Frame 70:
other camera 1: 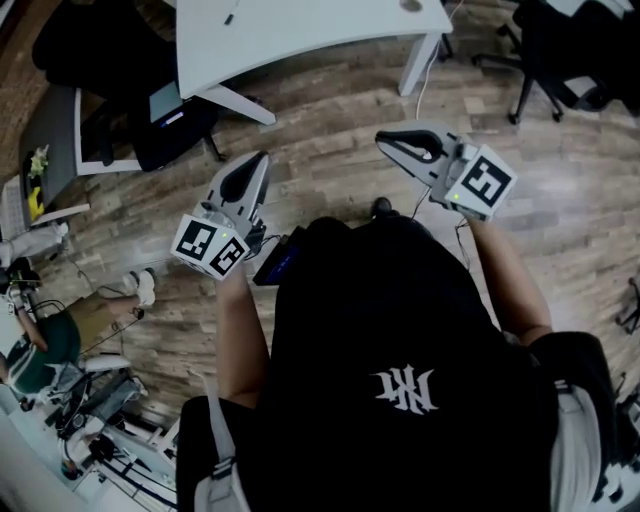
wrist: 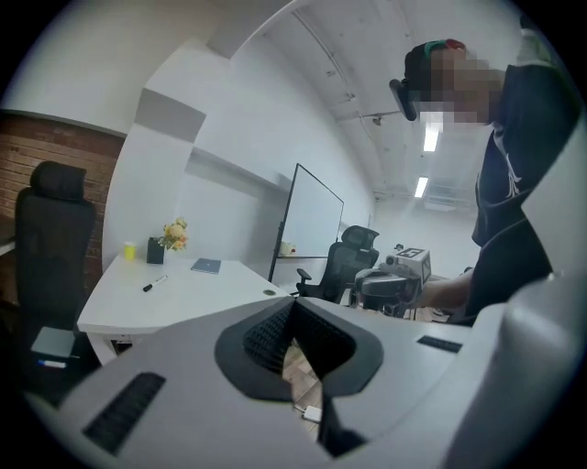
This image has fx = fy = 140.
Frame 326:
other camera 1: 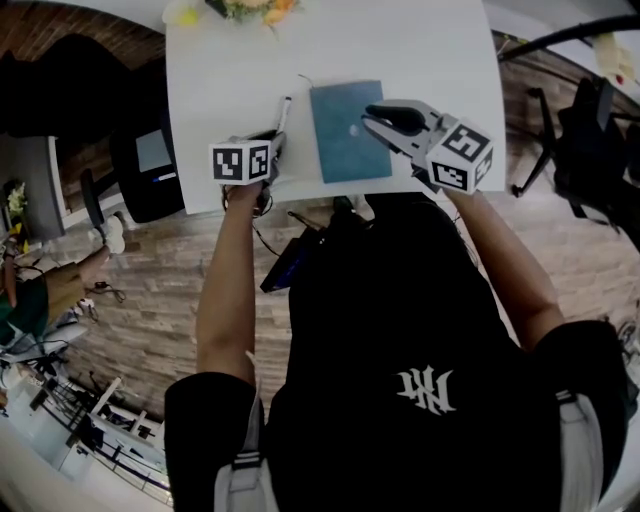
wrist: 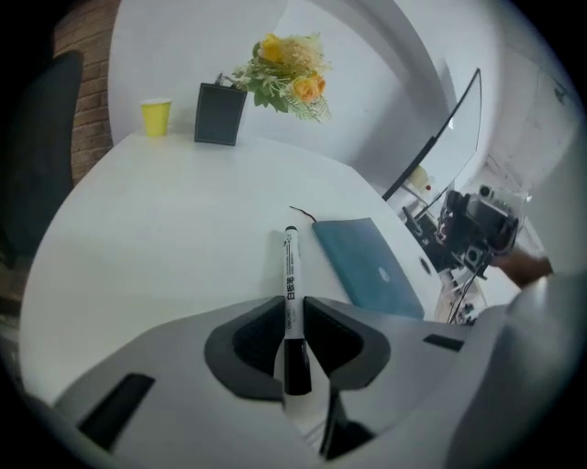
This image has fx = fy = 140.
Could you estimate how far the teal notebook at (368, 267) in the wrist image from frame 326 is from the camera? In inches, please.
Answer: 6.9 inches
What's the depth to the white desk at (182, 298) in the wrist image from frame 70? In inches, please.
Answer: 15.8 inches
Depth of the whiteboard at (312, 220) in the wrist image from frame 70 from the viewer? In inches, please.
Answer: 62.7 inches
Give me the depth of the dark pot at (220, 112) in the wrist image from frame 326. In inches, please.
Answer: 7.8 inches
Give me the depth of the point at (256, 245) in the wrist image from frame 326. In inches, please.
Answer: 5.6 inches
